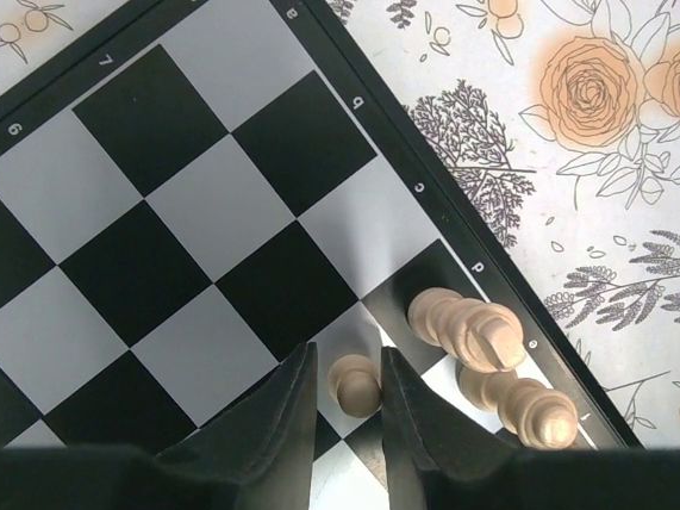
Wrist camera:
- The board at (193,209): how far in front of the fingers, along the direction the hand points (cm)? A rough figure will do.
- 3cm
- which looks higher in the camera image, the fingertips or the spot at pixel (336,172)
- the spot at pixel (336,172)
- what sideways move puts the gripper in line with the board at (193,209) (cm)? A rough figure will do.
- 5cm left
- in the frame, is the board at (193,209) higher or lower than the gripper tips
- higher
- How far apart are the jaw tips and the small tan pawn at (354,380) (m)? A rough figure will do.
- 0.01m
